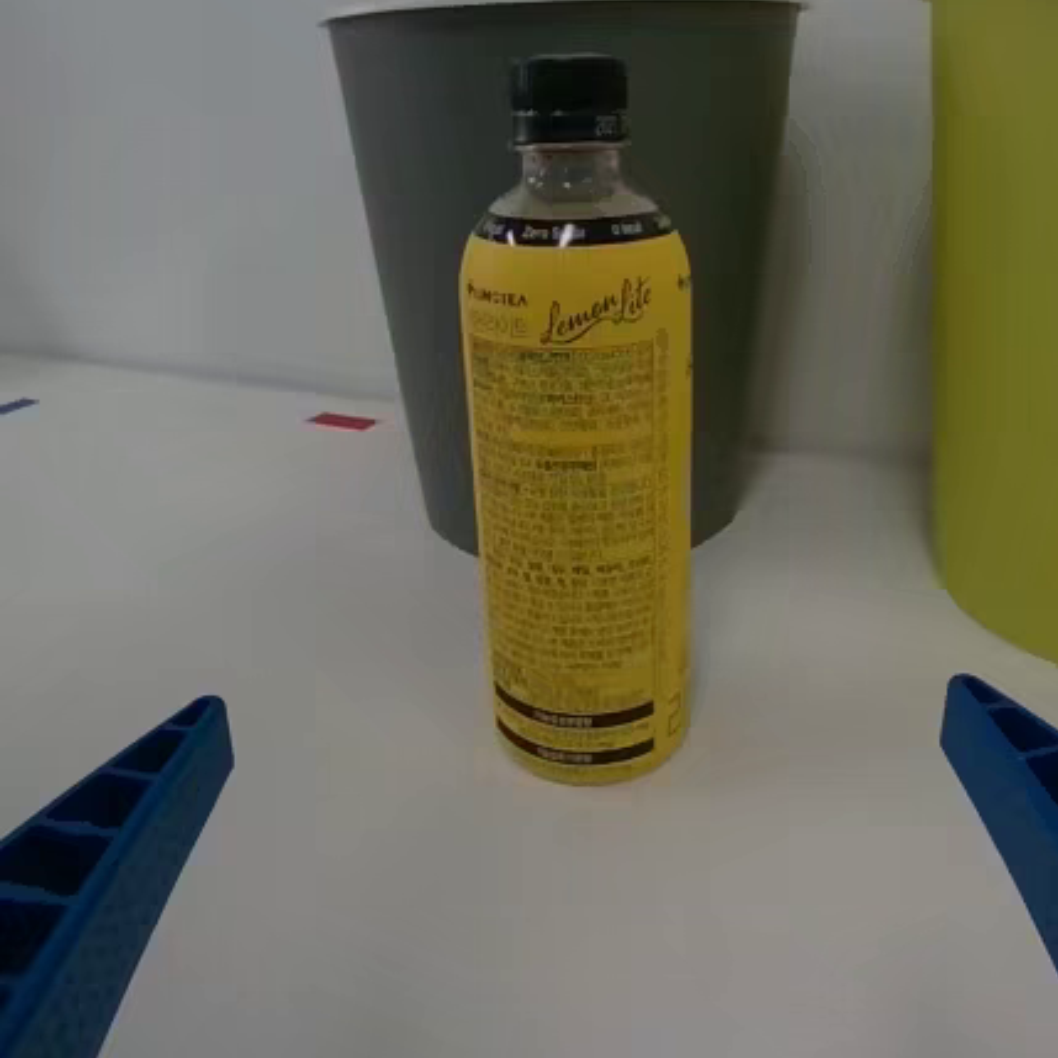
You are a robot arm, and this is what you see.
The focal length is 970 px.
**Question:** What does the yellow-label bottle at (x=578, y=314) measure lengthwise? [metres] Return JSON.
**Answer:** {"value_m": 0.204}

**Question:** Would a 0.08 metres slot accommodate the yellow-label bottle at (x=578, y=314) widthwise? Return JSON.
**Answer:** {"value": true}

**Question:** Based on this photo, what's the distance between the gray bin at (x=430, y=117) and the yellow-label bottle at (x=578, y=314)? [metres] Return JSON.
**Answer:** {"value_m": 0.154}

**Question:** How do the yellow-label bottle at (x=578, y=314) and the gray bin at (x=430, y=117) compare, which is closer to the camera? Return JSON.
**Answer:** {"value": "yellow-label bottle"}

